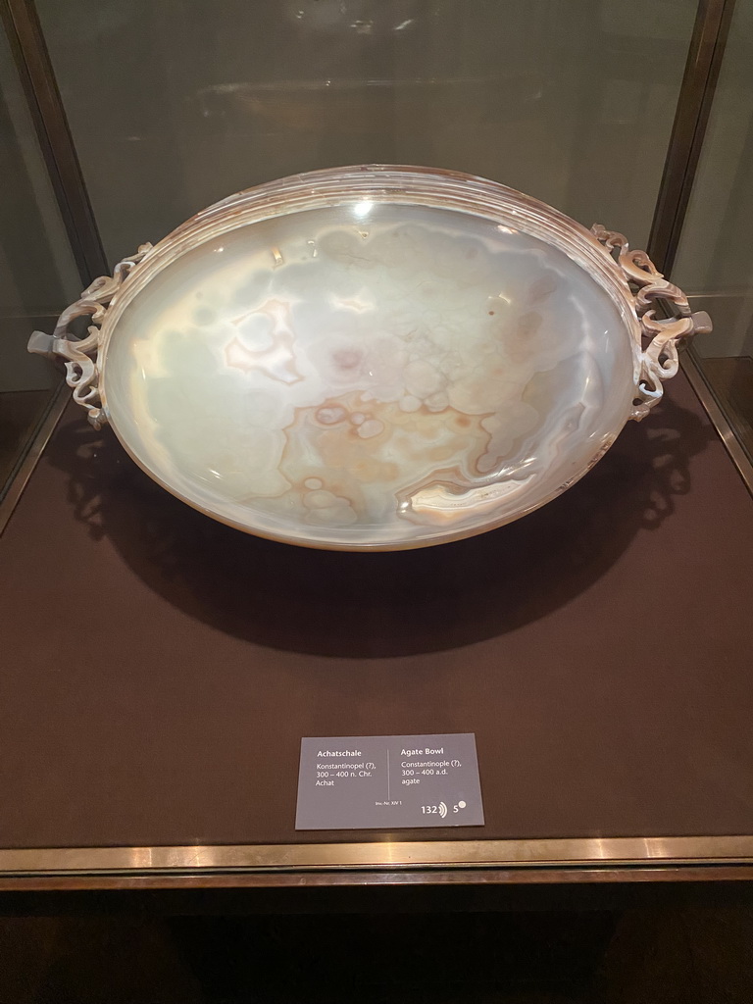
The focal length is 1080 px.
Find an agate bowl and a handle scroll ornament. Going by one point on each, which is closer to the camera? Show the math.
Agate bowl: at (376, 356), depth ≈ 127.0 cm
Handle scroll ornament: at (650, 324), depth ≈ 114.3 cm
Compare the depths: 114.3 < 127.0
Closer to the camera: handle scroll ornament
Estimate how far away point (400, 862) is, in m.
0.94
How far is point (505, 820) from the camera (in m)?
0.95
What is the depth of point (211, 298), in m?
1.29
